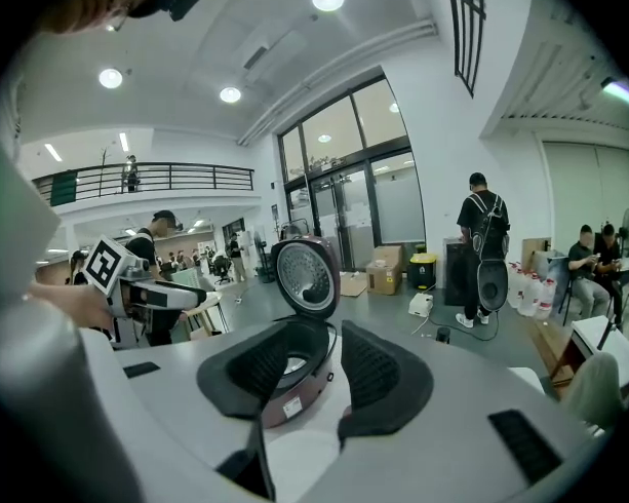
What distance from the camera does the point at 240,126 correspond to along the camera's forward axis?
382.3 cm

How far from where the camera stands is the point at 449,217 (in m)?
1.98

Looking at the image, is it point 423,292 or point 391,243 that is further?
point 391,243

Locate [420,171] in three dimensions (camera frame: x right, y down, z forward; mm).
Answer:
(1804, -1341, 2142)

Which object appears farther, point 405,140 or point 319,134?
point 319,134

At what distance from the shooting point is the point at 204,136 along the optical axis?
3.31 metres

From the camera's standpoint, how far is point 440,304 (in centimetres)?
171.0

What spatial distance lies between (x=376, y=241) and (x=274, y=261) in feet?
9.65

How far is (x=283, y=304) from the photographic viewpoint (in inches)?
106.77

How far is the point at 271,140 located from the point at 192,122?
7.761 ft

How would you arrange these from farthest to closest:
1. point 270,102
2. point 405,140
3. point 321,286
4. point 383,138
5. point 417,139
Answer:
point 270,102
point 383,138
point 405,140
point 417,139
point 321,286

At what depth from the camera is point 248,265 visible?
5.04m

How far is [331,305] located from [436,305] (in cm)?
212.4

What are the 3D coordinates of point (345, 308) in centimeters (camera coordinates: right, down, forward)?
(46.4, 86.8, 226.2)

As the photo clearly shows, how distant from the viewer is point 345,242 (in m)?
3.58

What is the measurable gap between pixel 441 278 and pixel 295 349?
265.1 cm

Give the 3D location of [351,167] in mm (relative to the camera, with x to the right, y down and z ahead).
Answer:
(814, -1839, 3092)

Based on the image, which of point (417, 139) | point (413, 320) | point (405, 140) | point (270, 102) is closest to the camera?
point (413, 320)

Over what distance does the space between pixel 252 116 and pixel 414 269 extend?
19.206ft

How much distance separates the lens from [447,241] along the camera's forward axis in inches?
64.81

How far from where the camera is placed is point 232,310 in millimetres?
2650

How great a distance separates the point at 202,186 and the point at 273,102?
308.5 cm
